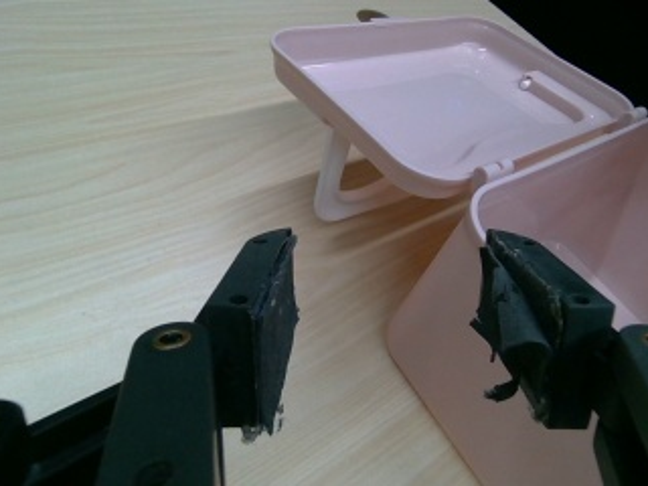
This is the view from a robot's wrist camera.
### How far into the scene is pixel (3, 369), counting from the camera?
22.3 cm

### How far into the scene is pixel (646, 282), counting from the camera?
31.7 cm

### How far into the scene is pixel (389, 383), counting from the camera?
26.2 cm

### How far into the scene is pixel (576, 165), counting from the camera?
24.1 cm

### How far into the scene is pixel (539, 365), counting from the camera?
7.4 cm

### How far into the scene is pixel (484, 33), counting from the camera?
35.9 cm

